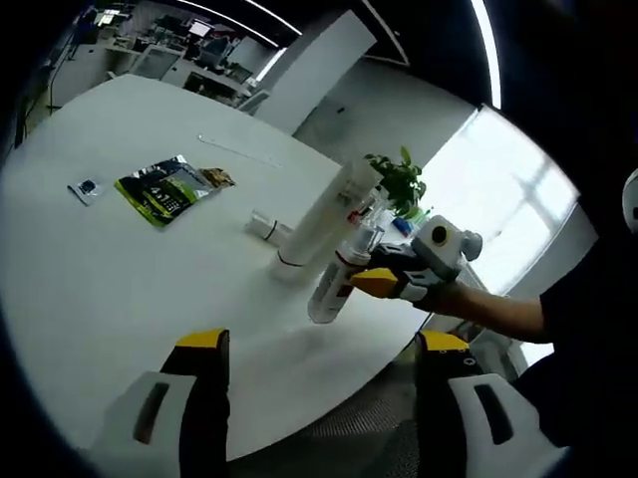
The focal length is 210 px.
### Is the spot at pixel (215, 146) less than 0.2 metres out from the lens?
no

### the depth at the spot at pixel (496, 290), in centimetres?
Approximately 166.7 centimetres.

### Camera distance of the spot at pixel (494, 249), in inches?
Looks like 68.6 inches.

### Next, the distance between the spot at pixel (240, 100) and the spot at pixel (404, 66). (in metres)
Best guess: 2.722 metres.

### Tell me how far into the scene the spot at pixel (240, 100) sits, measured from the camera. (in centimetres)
About 241.1 centimetres from the camera.

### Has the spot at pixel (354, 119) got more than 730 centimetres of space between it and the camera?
no

